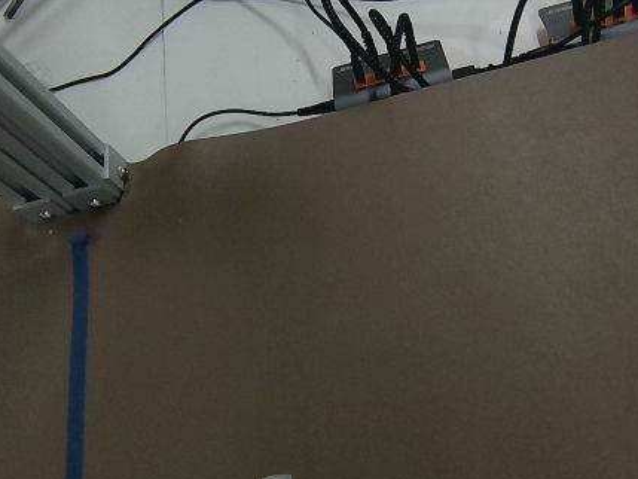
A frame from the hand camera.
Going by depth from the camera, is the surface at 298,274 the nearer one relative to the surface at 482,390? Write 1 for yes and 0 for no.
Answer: 0
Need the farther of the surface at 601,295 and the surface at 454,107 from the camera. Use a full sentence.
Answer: Of the surface at 601,295 and the surface at 454,107, the one sitting further away is the surface at 454,107.
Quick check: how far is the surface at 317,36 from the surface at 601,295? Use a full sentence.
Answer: The distance from the surface at 317,36 to the surface at 601,295 is 36.5 cm.
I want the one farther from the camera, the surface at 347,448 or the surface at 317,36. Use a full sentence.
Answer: For the surface at 347,448 versus the surface at 317,36, the deeper object is the surface at 317,36.
